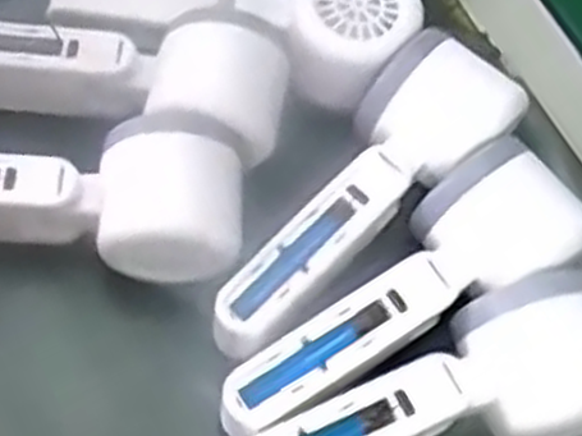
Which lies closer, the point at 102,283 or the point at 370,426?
the point at 370,426

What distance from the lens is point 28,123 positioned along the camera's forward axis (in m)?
0.439

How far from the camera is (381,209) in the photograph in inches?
15.92

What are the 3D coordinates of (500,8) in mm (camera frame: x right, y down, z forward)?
(105, -107, 508)

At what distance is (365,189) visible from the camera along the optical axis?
406 millimetres

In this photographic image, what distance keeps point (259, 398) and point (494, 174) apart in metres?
0.128

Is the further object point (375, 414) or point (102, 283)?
point (102, 283)

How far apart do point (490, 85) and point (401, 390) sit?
13.1 cm

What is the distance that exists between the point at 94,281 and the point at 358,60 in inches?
5.74

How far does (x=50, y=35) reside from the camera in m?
0.407

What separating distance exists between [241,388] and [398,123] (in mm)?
131

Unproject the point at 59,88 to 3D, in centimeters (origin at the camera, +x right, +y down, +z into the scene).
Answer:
(-10.1, -5.6, 41.9)

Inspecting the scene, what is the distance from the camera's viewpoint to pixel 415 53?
42.0 centimetres

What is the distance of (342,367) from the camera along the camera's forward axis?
373mm

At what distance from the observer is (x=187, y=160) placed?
384 mm

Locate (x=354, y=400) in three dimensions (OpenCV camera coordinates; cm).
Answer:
(2.3, 6.6, 36.8)

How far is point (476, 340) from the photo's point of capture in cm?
38.8

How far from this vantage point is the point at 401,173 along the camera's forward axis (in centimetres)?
41.0

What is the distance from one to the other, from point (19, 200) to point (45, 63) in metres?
0.065

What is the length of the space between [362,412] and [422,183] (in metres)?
0.101
